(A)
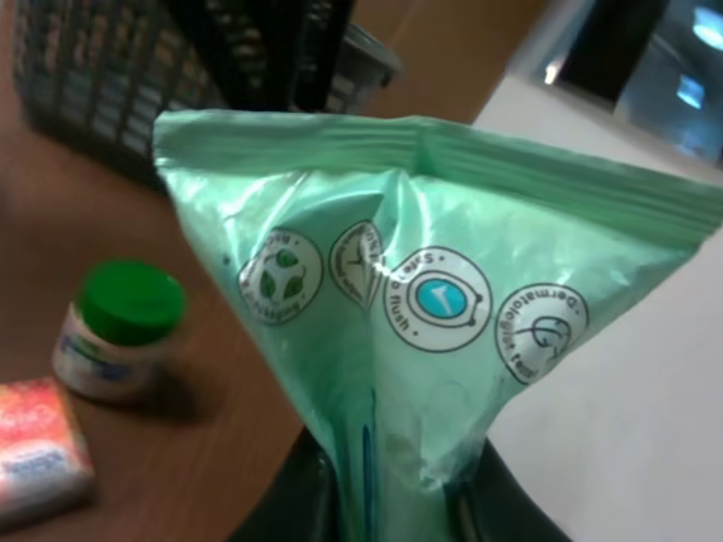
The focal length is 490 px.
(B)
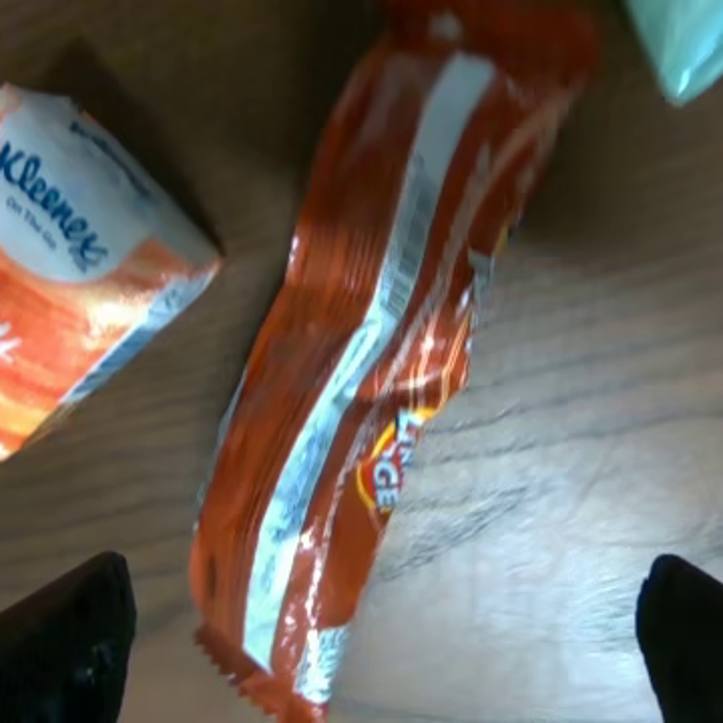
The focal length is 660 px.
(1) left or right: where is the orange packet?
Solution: Left
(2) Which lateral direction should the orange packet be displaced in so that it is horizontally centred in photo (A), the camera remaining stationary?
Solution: Right
